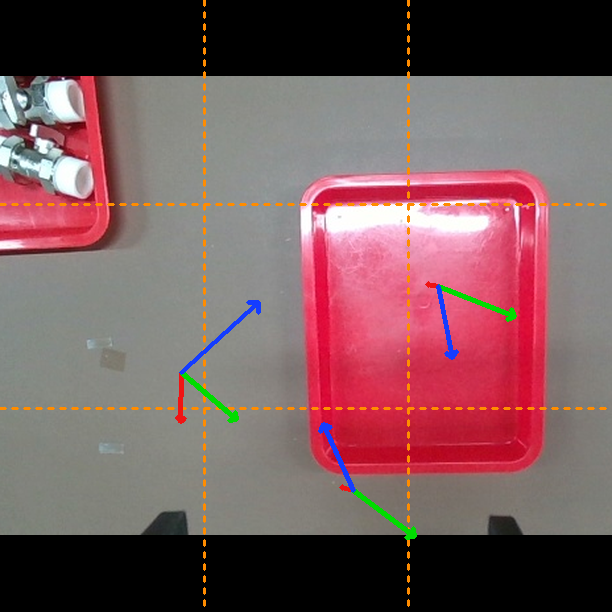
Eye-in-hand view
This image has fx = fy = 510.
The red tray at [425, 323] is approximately 10 inches in width.
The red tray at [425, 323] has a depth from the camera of 23 inches.
